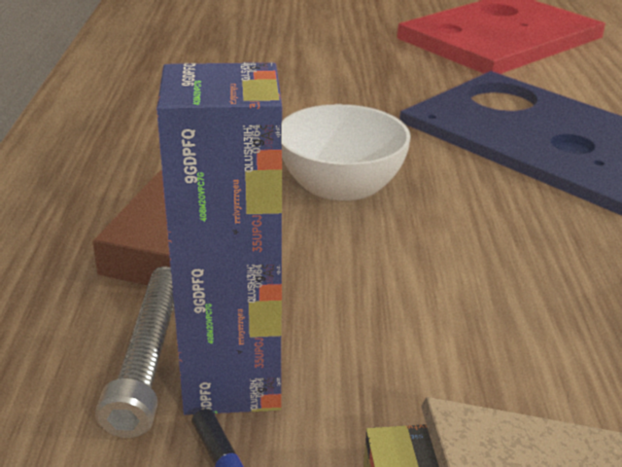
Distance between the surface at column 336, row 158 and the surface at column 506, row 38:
26.7 cm
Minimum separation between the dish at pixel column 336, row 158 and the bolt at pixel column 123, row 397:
11.8 cm
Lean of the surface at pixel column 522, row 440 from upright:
72°
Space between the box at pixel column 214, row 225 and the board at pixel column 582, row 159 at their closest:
24.7 cm
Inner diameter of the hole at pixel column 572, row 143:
3.1 cm
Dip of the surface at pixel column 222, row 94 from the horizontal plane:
0°
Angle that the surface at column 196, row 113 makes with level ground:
89°
